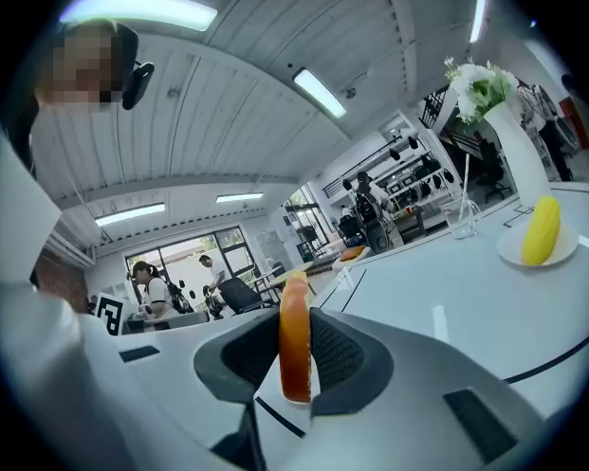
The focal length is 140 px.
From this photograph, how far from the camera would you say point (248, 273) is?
14.484 feet

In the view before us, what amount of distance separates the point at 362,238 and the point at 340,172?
138.97 inches

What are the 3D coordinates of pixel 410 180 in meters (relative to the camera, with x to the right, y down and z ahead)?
(2.238, -1.077, 2.233)

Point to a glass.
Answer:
(466, 219)

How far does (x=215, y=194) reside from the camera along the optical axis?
307.5 cm

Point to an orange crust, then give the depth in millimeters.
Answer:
[294, 344], 90 millimeters

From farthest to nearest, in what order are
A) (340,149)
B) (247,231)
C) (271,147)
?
1. (247,231)
2. (340,149)
3. (271,147)

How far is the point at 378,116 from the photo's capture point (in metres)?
2.50

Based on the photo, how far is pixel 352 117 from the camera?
245.6 cm

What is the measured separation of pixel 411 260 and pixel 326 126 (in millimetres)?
3208

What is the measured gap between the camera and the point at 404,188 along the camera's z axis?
2.31 m

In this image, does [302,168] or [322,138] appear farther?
[302,168]

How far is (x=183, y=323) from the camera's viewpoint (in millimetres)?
164

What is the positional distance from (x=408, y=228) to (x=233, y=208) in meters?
4.50

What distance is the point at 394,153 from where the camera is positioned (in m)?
2.18

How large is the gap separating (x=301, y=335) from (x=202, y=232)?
4.73 m

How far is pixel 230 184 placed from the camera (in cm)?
275.7

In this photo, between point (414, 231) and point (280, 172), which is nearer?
point (414, 231)

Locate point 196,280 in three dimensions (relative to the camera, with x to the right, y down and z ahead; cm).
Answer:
(-276.1, 125.1, 348.2)
